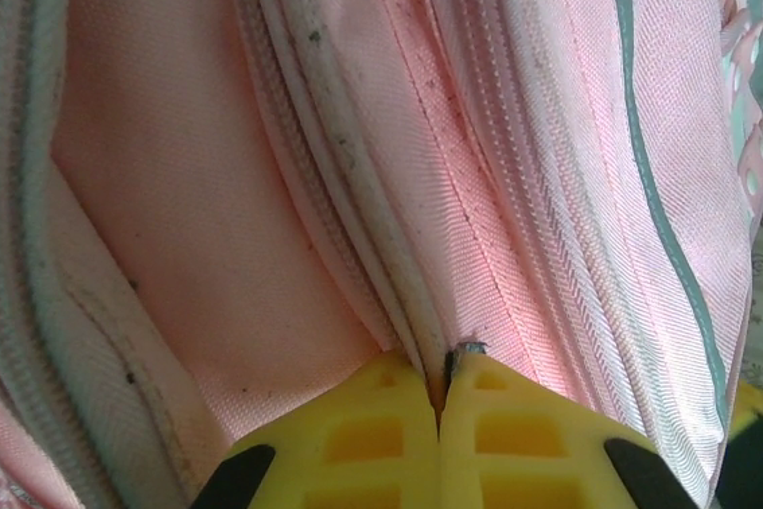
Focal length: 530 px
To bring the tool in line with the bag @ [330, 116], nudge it left.
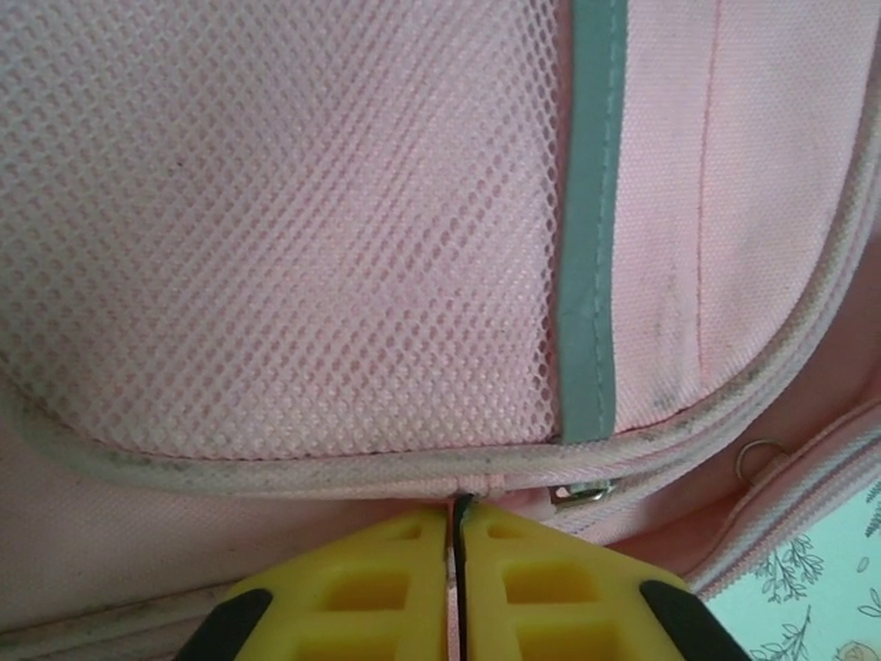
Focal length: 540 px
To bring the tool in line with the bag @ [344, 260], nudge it left.
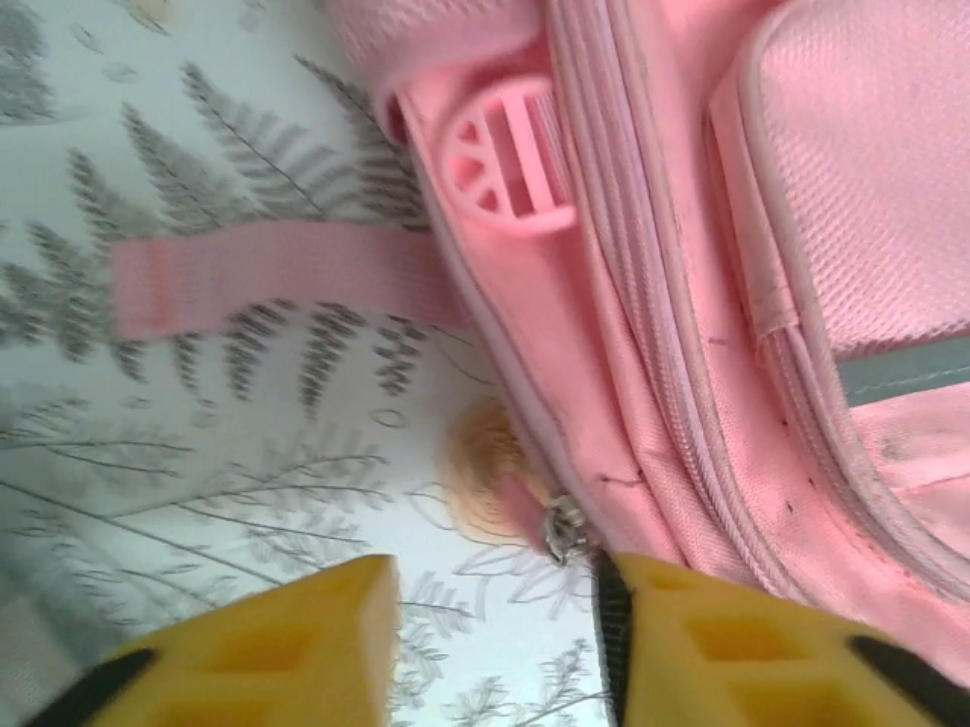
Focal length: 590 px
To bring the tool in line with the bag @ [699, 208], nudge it right.
